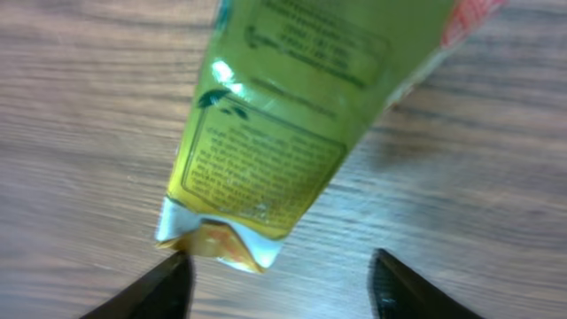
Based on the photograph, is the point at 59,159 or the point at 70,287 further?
the point at 70,287

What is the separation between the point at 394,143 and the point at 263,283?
107mm

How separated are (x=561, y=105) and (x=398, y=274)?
8.1 centimetres

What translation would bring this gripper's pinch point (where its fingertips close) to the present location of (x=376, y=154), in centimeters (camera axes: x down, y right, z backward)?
(-3.6, 3.9, -2.2)

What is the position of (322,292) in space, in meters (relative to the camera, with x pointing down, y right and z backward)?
(0.073, 0.022, -0.155)

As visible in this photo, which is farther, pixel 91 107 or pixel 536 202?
pixel 91 107

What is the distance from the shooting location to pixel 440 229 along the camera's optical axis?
0.403 feet

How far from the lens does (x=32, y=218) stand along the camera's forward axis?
20.0 cm

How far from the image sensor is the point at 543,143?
0.10m

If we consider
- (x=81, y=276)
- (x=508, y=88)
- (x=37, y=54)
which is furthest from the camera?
(x=81, y=276)

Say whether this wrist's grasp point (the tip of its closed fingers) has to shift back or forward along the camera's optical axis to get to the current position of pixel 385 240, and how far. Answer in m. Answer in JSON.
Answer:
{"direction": "forward", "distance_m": 0.037}

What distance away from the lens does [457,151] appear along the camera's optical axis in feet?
0.36

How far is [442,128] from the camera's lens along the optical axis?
107 mm

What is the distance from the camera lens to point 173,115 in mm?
135

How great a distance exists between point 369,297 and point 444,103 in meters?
0.10

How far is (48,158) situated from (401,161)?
19.6 centimetres

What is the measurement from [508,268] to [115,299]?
0.483ft

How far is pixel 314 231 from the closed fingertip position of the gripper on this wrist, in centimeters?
4.9

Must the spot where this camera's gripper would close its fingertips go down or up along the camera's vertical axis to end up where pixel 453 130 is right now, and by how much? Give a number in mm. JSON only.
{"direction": "up", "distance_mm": 45}

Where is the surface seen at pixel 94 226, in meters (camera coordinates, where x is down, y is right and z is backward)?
(0.044, -0.121, -0.185)

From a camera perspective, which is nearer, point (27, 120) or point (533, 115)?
point (533, 115)

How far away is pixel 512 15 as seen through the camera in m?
0.09

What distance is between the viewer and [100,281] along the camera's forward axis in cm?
20.9

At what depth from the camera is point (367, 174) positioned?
0.12m

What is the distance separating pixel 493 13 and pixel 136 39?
0.14m

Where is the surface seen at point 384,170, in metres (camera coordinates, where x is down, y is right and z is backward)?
(0.005, 0.043, -0.119)

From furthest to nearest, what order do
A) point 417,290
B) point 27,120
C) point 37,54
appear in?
point 27,120
point 37,54
point 417,290
